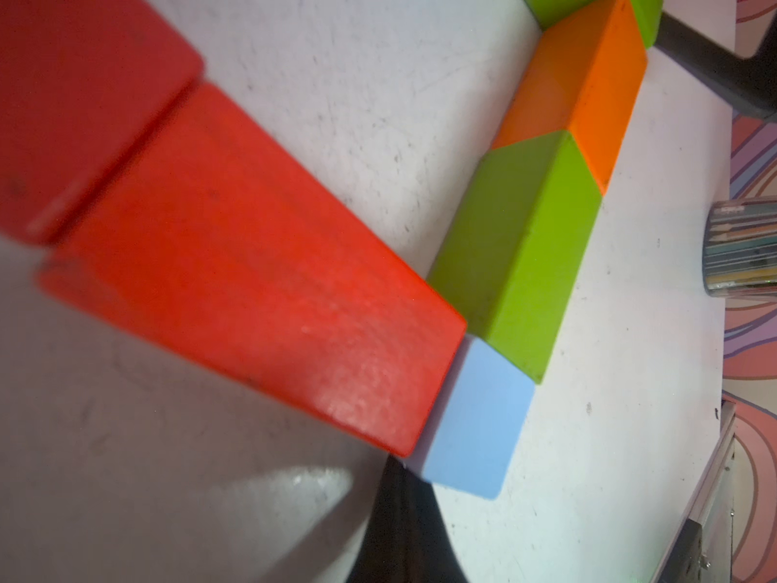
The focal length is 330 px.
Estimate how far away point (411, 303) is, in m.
0.060
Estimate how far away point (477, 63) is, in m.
0.102
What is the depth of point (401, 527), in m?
0.067
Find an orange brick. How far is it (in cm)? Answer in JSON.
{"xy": [581, 81], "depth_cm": 9.5}
